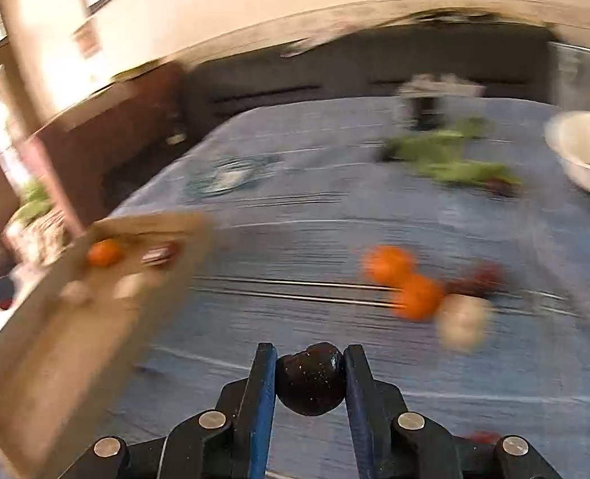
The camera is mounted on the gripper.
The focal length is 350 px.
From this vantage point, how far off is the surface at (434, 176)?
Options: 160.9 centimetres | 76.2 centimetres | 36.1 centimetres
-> 36.1 centimetres
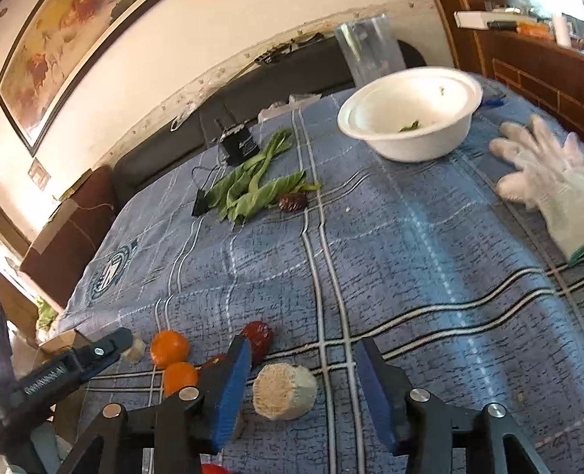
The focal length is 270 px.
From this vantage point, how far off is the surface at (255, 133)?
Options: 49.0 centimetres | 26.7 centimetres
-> 49.0 centimetres
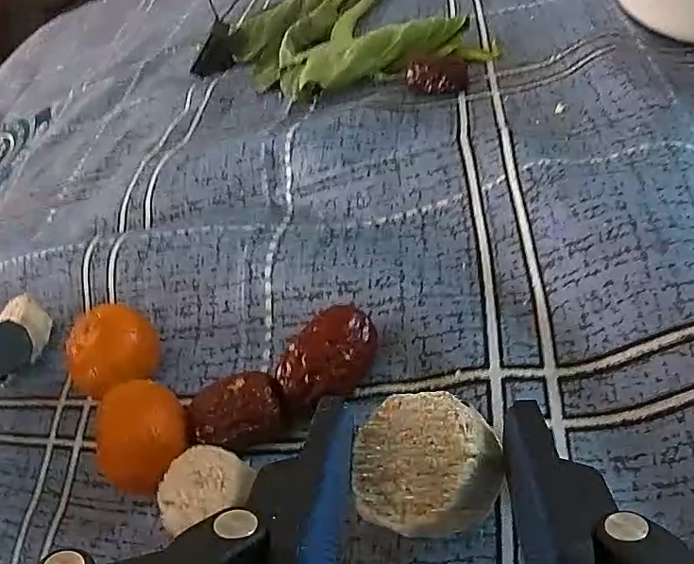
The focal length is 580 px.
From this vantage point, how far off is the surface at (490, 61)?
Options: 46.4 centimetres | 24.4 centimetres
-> 24.4 centimetres
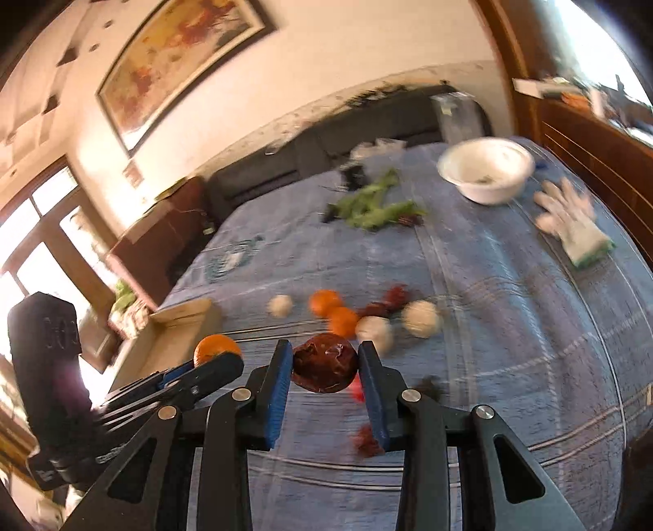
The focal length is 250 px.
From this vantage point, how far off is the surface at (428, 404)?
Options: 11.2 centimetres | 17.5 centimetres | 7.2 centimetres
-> 7.2 centimetres
